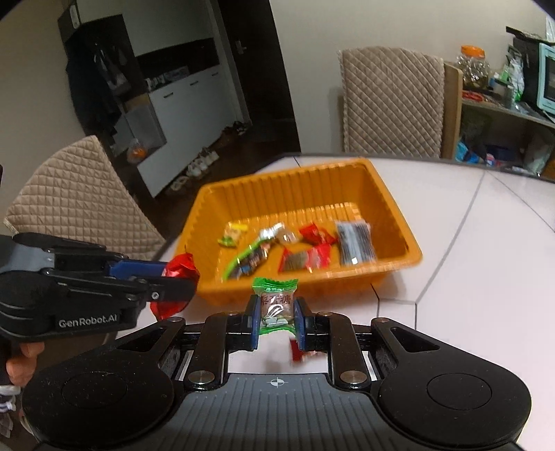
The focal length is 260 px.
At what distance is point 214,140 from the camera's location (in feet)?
8.62

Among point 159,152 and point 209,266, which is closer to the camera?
point 209,266

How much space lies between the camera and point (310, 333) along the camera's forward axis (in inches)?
3.79

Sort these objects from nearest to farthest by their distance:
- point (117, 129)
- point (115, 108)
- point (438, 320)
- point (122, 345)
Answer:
point (122, 345) < point (438, 320) < point (115, 108) < point (117, 129)

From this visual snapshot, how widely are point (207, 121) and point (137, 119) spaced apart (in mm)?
808

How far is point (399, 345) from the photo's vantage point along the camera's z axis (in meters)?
0.07

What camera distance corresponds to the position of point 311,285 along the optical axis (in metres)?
0.28

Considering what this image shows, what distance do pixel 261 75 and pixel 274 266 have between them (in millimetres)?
2956

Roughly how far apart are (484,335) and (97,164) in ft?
3.44

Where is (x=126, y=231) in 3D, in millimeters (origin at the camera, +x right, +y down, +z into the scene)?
(-559, -34, 851)

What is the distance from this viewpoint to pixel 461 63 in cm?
67.0

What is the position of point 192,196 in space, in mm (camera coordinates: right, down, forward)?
(-703, -368, 2073)

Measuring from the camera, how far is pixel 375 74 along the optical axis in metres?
0.82

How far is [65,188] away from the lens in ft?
2.03

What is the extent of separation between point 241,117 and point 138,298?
10.620 feet

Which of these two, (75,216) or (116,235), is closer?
(75,216)

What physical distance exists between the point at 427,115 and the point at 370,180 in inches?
31.68

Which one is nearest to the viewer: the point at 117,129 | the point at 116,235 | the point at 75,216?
the point at 75,216

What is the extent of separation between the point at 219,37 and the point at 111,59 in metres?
1.36

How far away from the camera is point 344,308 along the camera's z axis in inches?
11.06

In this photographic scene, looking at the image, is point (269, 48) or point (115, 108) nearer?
point (115, 108)

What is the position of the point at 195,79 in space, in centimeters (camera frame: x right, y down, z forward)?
(-81.9, -161.2, 216.1)

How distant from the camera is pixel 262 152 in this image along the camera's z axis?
236.6cm
